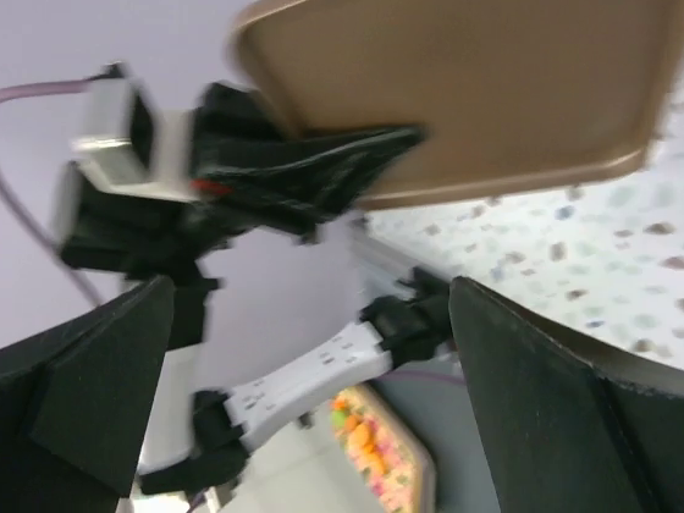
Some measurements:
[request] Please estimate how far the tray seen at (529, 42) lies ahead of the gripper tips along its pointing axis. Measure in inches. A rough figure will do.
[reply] Roughly 4 inches.
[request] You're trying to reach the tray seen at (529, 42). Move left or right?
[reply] My answer: right.
